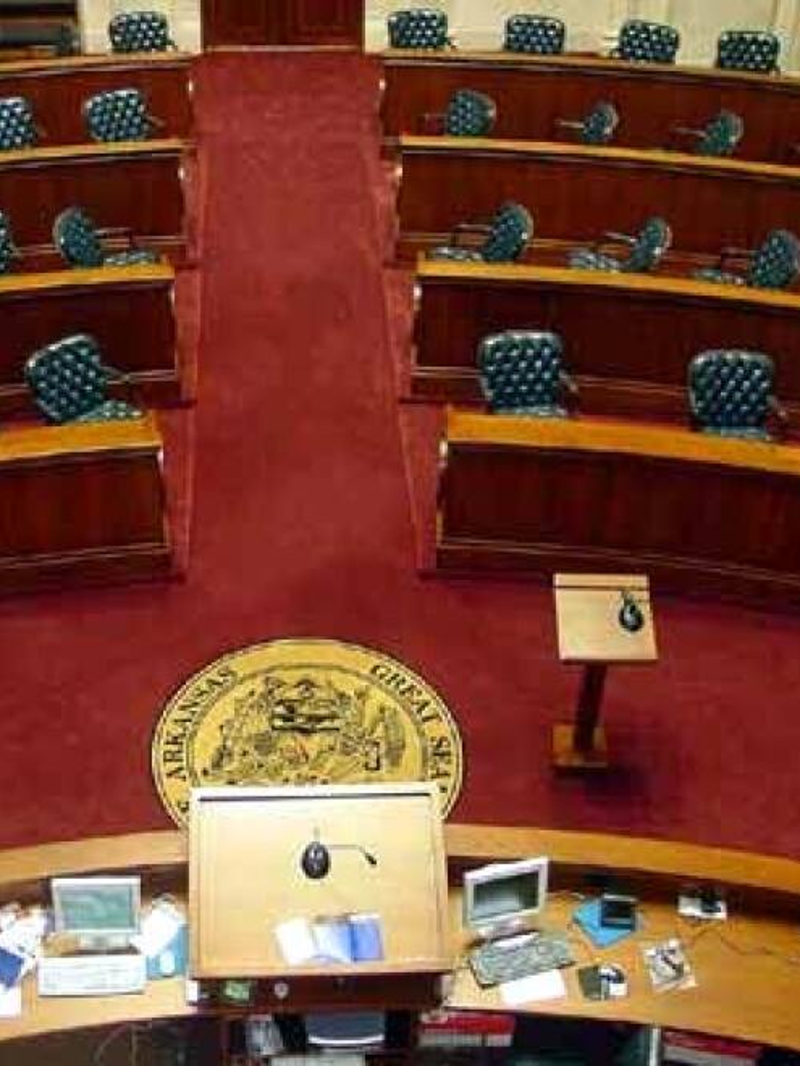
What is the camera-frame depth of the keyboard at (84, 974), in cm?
438.3
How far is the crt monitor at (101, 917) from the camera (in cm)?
432.4
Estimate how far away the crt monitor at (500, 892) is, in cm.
439.5
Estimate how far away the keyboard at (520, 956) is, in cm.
444.1
